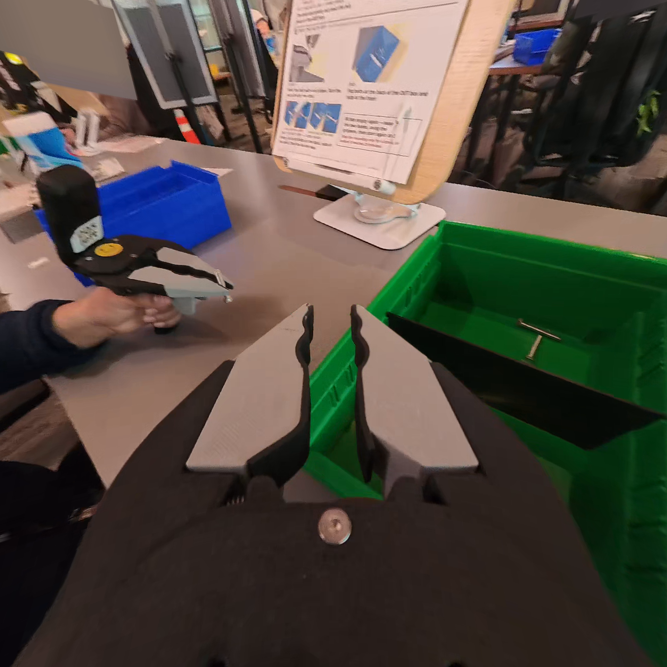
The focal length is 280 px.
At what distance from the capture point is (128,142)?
4.211 ft

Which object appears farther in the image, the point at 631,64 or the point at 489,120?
the point at 489,120

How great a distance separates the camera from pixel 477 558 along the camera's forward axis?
0.046 meters

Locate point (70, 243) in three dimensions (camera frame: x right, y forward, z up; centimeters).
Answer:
(-27.4, 29.1, 9.4)

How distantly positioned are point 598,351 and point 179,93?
1630mm

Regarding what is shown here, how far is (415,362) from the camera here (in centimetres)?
9.5

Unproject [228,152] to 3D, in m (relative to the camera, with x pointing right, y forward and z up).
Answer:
(-0.375, 0.995, 0.644)

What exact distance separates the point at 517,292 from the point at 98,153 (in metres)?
1.716

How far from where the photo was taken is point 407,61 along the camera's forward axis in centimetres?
33.3

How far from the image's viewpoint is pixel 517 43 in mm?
1613

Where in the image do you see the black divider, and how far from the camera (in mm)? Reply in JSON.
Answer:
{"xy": [505, 389], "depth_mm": 246}

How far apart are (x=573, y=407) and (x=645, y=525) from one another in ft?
0.259

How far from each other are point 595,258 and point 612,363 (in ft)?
0.328

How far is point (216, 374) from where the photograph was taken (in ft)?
0.291

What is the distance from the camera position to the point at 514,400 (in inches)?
9.78

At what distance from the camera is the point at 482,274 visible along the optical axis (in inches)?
13.07

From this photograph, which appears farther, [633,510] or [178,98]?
[178,98]

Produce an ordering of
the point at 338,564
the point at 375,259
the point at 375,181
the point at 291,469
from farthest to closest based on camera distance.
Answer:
the point at 375,259
the point at 375,181
the point at 291,469
the point at 338,564
